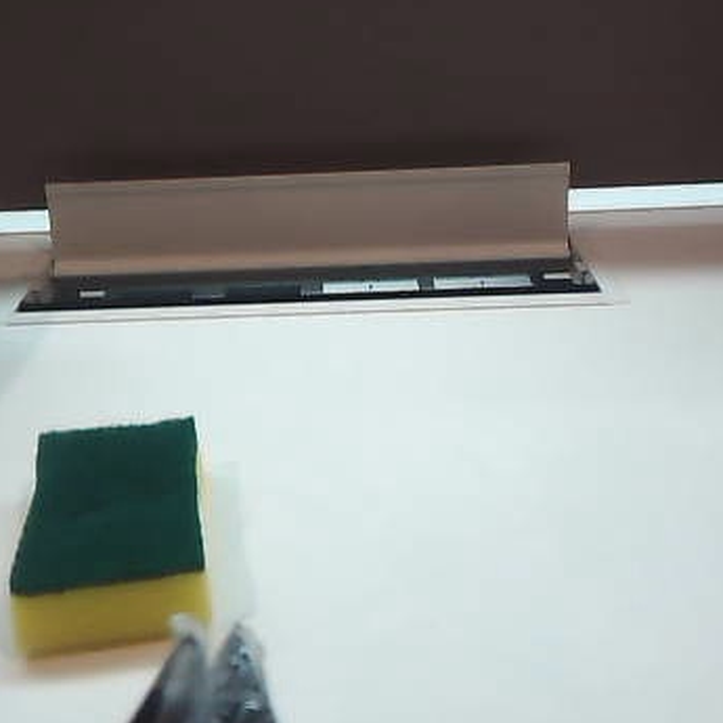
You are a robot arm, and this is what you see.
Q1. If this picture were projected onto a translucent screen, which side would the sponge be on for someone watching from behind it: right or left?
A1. Right

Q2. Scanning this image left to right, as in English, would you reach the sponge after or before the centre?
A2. Before

